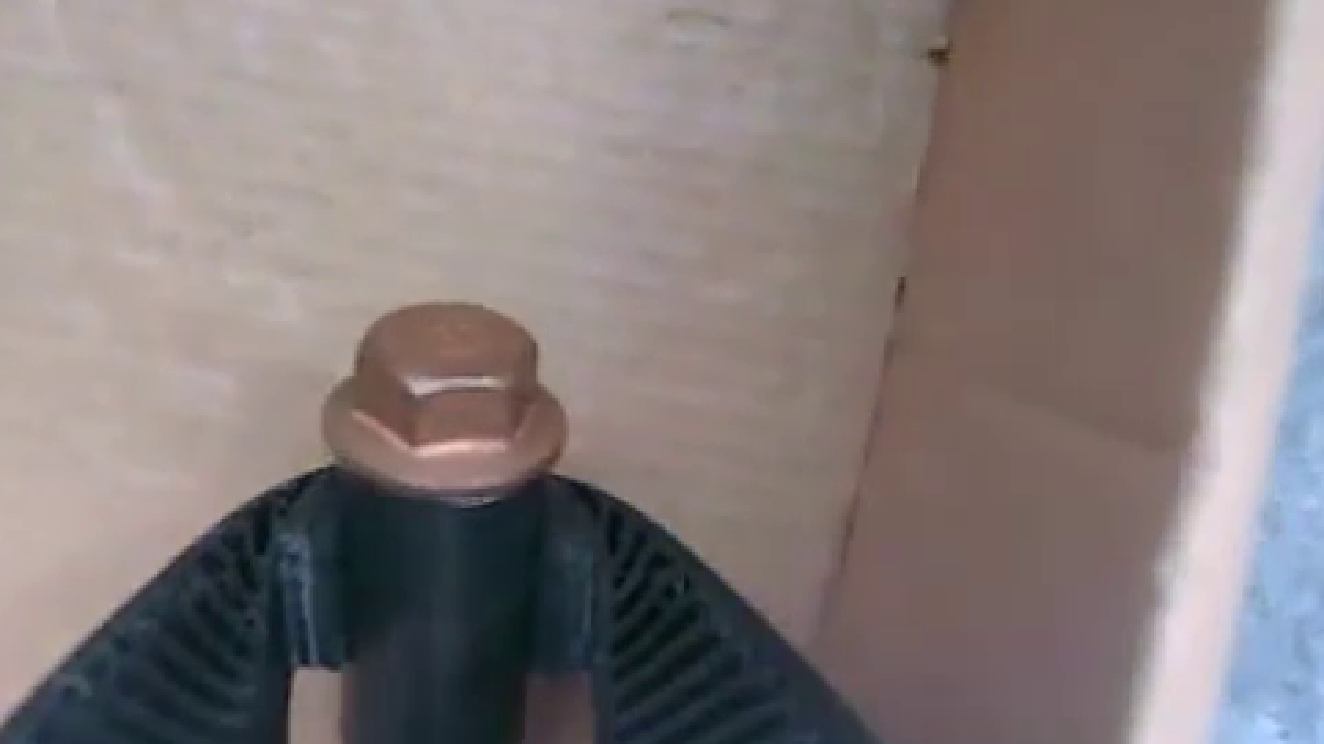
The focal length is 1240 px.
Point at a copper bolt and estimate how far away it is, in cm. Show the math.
Location: (446, 415)
Edges: (355, 359), (560, 454)
Apparent size = √((560 - 355)² + (454 - 359)²) = 226 px
Actual size ≈ 2.0 cm
Depth = focal length · actual size / apparent size = 1240 · 2.0 / 226 = 11.0 cm
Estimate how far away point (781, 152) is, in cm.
14.0
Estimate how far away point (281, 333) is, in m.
0.142
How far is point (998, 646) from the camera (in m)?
0.094
